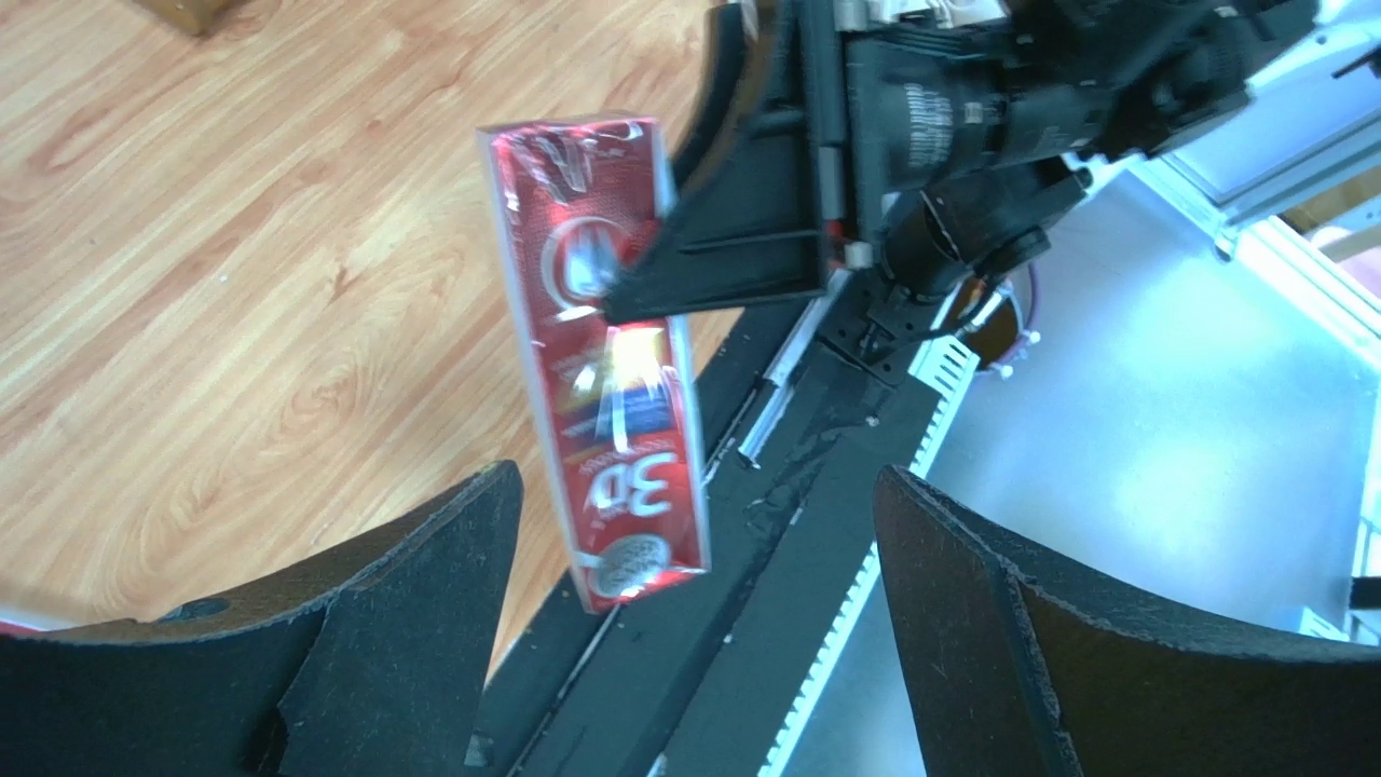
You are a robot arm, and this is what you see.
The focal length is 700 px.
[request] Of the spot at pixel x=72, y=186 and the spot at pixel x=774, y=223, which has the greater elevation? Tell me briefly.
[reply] The spot at pixel x=774, y=223 is higher.
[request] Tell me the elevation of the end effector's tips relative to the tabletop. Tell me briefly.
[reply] I'd estimate 272 millimeters.
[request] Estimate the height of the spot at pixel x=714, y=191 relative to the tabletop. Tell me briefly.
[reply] It's 218 millimeters up.
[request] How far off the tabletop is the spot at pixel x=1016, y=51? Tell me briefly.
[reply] It's 260 millimeters up.
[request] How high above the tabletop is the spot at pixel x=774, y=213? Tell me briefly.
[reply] It's 216 millimeters up.
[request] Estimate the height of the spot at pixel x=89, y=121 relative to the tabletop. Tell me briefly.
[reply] It's 0 millimeters up.
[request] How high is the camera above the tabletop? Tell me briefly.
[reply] It's 413 millimeters up.
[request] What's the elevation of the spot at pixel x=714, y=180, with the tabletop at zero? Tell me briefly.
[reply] Its height is 222 millimeters.
